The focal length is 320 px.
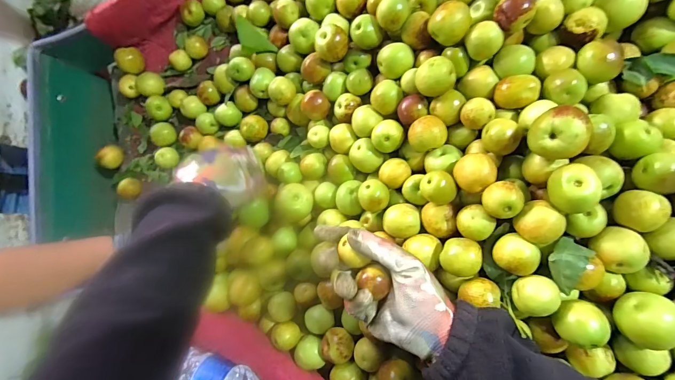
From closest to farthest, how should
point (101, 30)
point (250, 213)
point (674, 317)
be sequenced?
point (674, 317)
point (250, 213)
point (101, 30)

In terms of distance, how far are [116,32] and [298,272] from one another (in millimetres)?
467

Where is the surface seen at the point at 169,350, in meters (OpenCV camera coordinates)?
(-0.140, 0.134, 0.269)

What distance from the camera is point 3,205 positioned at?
0.636 m

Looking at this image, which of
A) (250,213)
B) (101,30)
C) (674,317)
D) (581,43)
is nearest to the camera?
(674,317)

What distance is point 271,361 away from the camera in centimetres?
38.5

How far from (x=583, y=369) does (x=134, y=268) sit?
0.403m

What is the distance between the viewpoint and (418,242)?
33.6 cm

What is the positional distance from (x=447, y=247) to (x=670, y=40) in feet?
0.976

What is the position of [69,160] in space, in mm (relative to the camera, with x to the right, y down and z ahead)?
(-450, -49, 543)

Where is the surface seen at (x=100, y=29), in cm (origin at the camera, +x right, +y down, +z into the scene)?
(-35.8, -24.3, 48.8)

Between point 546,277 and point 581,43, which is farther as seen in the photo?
point 581,43

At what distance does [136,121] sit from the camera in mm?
554

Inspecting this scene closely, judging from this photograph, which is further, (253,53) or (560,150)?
(253,53)

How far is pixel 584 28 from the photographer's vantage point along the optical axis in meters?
0.309

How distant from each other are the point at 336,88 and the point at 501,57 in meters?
0.190

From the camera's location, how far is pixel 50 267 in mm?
462

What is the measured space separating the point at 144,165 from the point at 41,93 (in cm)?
18.4

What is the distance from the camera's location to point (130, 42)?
0.528m

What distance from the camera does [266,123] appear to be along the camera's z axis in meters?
0.477

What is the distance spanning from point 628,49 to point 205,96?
1.741 ft

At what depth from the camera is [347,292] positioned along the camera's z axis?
269 mm

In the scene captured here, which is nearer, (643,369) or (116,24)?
(643,369)
